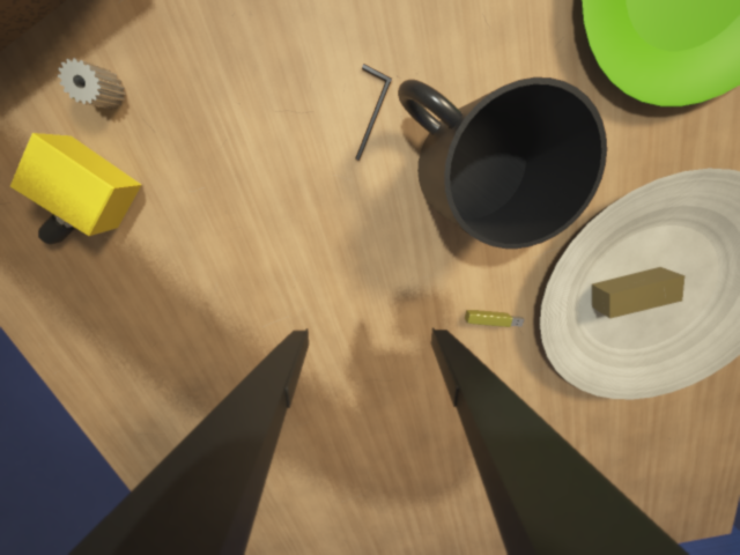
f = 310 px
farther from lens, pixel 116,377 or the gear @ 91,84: Pixel 116,377.
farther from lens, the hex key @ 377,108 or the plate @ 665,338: The plate.
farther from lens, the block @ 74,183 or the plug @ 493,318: The plug.
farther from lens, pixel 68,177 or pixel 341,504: Pixel 341,504.
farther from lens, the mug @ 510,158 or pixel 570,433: Pixel 570,433.
